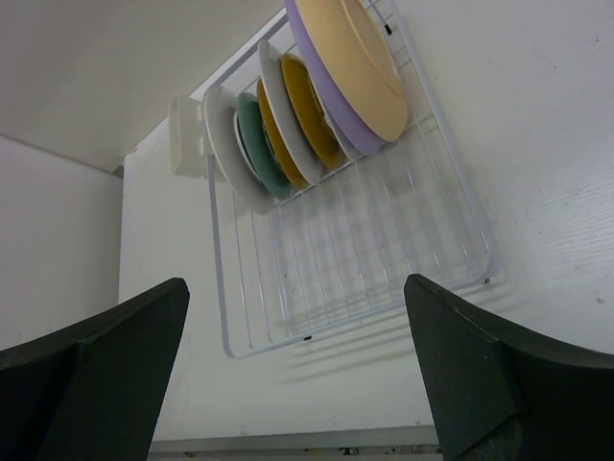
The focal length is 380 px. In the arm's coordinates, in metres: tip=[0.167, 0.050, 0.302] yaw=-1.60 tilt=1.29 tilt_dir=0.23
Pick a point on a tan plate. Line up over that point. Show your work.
Tan plate: at (305, 105)
Spot straight below the gripper: (500, 323)
Offset right in the picture ≈ -0.117 m
Offset up in the picture ≈ 0.220 m
Picture right, in the arm's axes = (cos(yaw), sin(yaw)) = (cos(-1.60), sin(-1.60)) = (-0.029, -1.000)
Picture up, in the arm's axes = (-sin(yaw), cos(yaw)) = (1.000, -0.029)
Move = offset right · picture right + offset up · picture up = -0.117 · (-0.029, -1.000) + 0.220 · (1.000, -0.029) = (0.223, 0.111) m
New position = tip + move = (0.167, 0.050) + (0.223, 0.111) = (0.390, 0.161) m
Length of the move = √(0.223² + 0.111²) = 0.249 m
Lined up before moving (within 0.02 m)? 0.249 ≥ 0.02, so no
